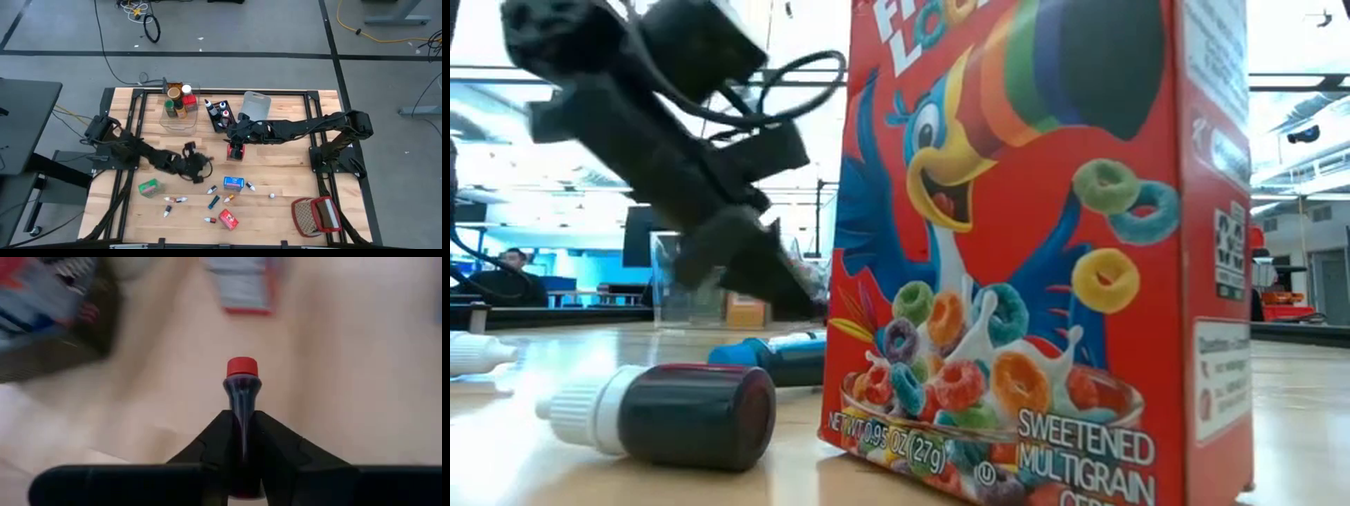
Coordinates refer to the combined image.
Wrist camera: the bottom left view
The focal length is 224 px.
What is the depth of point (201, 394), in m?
0.158
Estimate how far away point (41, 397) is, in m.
0.207
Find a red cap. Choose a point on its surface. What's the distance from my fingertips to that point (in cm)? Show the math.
Where the fingertips would meet: at (243, 422), depth ≈ 11.0 cm
Red cap: at (241, 367), depth ≈ 10.9 cm
Ahead = object depth - fingertip depth = 10.9 - 11.0 = -0.1 cm
Right of the fingertips ≈ -0.1 cm
Down from the fingertips ≈ -2.7 cm
Total distance = √(ahead² + right² + down²) = √((-0.1)² + (-0.1)² + (-2.7)²) = 2.7 cm
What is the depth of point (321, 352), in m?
0.146
